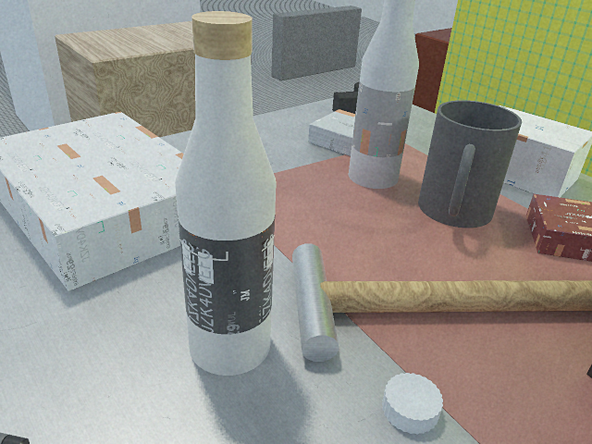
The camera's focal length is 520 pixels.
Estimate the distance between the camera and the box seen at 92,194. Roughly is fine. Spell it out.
four hundred forty-six millimetres
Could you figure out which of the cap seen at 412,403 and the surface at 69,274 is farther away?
the surface at 69,274
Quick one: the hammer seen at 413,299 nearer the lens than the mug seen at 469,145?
yes
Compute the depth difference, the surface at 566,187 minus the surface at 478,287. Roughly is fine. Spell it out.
one hundred ninety-two millimetres
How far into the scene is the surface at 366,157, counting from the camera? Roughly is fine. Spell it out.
five hundred seventy-nine millimetres
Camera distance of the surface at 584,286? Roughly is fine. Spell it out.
four hundred twenty-two millimetres
